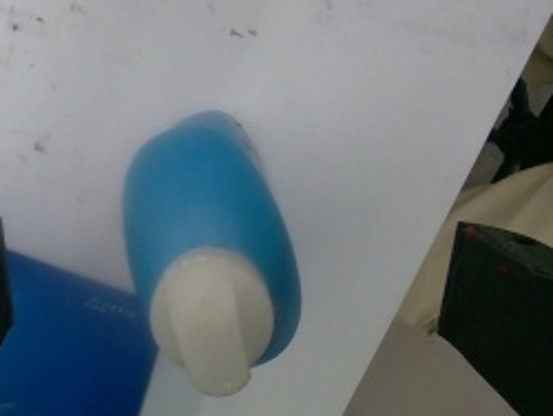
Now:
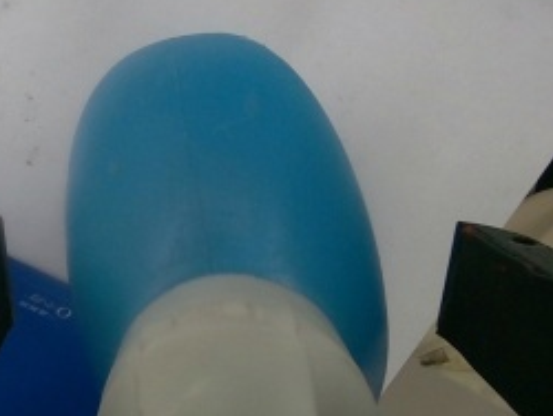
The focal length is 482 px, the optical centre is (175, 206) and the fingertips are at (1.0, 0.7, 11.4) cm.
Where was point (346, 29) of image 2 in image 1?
[306, 76]
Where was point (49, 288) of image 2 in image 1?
[106, 293]
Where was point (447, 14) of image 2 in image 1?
[380, 56]
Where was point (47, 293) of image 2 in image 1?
[104, 296]
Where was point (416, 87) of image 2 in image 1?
[365, 111]
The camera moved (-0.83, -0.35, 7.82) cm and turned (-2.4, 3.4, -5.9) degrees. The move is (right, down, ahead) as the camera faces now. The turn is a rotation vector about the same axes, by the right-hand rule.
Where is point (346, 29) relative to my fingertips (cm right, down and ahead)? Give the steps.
Match in image 1: (306, 76)
Lens distortion: small
Without the rotation = (306, 76) rotated by (2.4, -3.4, 5.9) degrees = (291, 69)
Disparity in x = 291 - 346 = -55 px
Pixels from centre = 291 - 175 = 116 px
Depth = (focal length * move right - pixels from centre * move ahead) / disparity = (482 * (-0.83) - 116 * 7.82) / (-55) = (-400.06 - 907.12) / (-55) = -1307.18 / (-55) = 23.8 cm
Right of the camera = (x - centre x) * depth / focal length = (346 - 175) * 23.8 / 482 = 8.4 cm
Down from the camera = (y - centre y) * depth / focal length = (29 - 206) * 23.8 / 482 = -8.7 cm
Offset = (right, down, depth) - fingertips = (8.4, -8.7, 23.8) - (1.0, 0.7, 11.4) = (7.4, -9.4, 12.4) cm
Is that point where the fingertips would close? no
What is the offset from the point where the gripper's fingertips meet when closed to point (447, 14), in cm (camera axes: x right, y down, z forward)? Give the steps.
Match in image 1: (380, 56)
Lens distortion: small
Without the rotation = (380, 56) rotated by (2.4, -3.4, 5.9) degrees = (364, 58)
Disparity in x = 364 - 447 = -83 px
Pixels from centre = 364 - 175 = 189 px
Depth = (focal length * move right - pixels from centre * move ahead) / disparity = (482 * (-0.83) - 189 * 7.82) / (-83) = (-400.06 - 1477.98) / (-83) = -1878.04 / (-83) = 22.6 cm
Right of the camera: about 12.9 cm
Down from the camera: about -9.1 cm
Offset = (right, down, depth) - fingertips = (12.9, -9.1, 22.6) - (1.0, 0.7, 11.4) = (11.9, -9.8, 11.2) cm
Is that point where the fingertips would close? no
